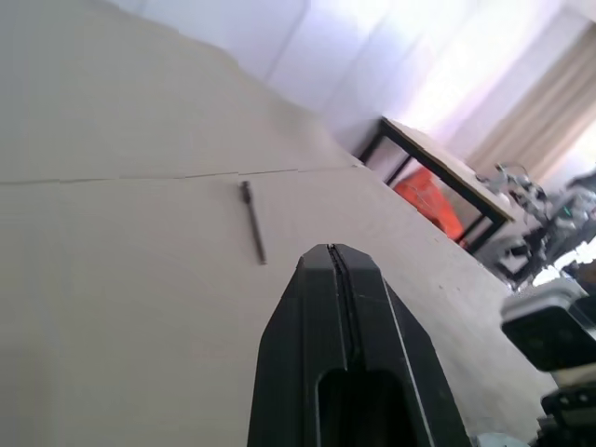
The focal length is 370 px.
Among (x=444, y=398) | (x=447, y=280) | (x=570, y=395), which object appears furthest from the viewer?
(x=447, y=280)

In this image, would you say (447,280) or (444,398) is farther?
(447,280)

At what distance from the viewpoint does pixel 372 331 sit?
64 mm

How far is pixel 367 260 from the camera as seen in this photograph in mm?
84

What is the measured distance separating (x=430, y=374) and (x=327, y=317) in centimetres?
2.0

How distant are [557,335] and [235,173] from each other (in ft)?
0.880

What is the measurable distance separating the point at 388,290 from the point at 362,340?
0.051 feet

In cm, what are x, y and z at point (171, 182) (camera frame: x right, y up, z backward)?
(-9.0, 3.2, -26.6)

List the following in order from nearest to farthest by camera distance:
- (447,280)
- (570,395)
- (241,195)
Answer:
(570,395) < (241,195) < (447,280)

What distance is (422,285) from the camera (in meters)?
0.410

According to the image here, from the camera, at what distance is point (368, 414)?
60 millimetres

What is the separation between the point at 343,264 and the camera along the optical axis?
8.2cm

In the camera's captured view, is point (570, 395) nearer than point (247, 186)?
Yes

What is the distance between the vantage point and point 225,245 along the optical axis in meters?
0.244

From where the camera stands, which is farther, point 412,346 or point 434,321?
point 434,321

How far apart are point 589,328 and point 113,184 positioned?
294 millimetres

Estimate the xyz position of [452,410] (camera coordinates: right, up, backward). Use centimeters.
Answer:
(2.5, -2.9, -5.7)

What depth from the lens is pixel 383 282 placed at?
0.075m

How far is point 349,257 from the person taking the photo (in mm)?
85

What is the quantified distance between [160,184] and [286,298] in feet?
0.674

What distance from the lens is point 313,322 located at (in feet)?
0.216

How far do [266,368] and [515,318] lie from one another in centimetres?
21.9

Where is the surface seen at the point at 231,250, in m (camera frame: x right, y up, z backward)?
(-0.043, -0.016, -0.243)
